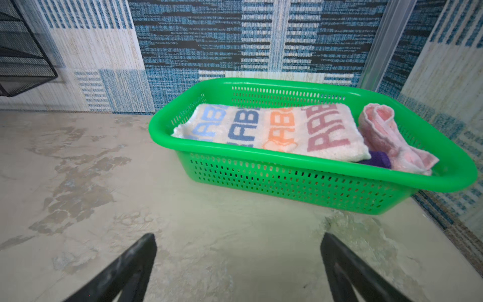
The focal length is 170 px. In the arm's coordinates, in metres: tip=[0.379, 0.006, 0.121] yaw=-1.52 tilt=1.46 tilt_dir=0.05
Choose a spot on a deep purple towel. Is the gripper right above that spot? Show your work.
Deep purple towel: at (376, 159)
Going straight down, the gripper lands: below the image
Gap right in the image: about 0.151 m
Gap up in the image: about 0.095 m
Image right, in the arm's axes = (cos(yaw), sin(yaw)) = (cos(-1.52), sin(-1.52)) = (0.051, -0.999)
Image up, in the arm's axes = (-sin(yaw), cos(yaw)) = (0.999, 0.051)
Move = gap right * image right + gap up * image up = 0.151 * (0.051, -0.999) + 0.095 * (0.999, 0.051) = (0.103, -0.146) m
Goal = tip + move = (0.379, 0.006) + (0.103, -0.146) = (0.482, -0.140) m
Length of the move = sqrt(0.103^2 + (-0.146)^2) = 0.179 m
Lined up (within 0.02 m)? 0.179 >= 0.02, so no
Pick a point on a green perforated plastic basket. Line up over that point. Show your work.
Green perforated plastic basket: at (287, 183)
Going straight down, the gripper lands: below the image
Gap right in the image: about 0.063 m
Gap up in the image: about 0.106 m
Image right, in the arm's axes = (cos(yaw), sin(yaw)) = (cos(-1.52), sin(-1.52)) = (0.051, -0.999)
Image up, in the arm's axes = (-sin(yaw), cos(yaw)) = (0.999, 0.051)
Move = gap right * image right + gap up * image up = 0.063 * (0.051, -0.999) + 0.106 * (0.999, 0.051) = (0.109, -0.058) m
Goal = tip + move = (0.379, 0.006) + (0.109, -0.058) = (0.488, -0.052) m
Length of the move = sqrt(0.109^2 + (-0.058)^2) = 0.123 m
Lined up before moving (within 0.02 m)? 0.123 >= 0.02, so no
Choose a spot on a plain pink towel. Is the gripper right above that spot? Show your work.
Plain pink towel: at (386, 136)
Going straight down, the gripper lands: below the image
Gap right in the image: about 0.197 m
Gap up in the image: about 0.142 m
Image right, in the arm's axes = (cos(yaw), sin(yaw)) = (cos(-1.52), sin(-1.52)) = (0.051, -0.999)
Image up, in the arm's axes = (-sin(yaw), cos(yaw)) = (0.999, 0.051)
Move = gap right * image right + gap up * image up = 0.197 * (0.051, -0.999) + 0.142 * (0.999, 0.051) = (0.152, -0.190) m
Goal = tip + move = (0.379, 0.006) + (0.152, -0.190) = (0.531, -0.184) m
Length of the move = sqrt(0.152^2 + (-0.190)^2) = 0.243 m
Lined up (within 0.02 m)? 0.243 >= 0.02, so no
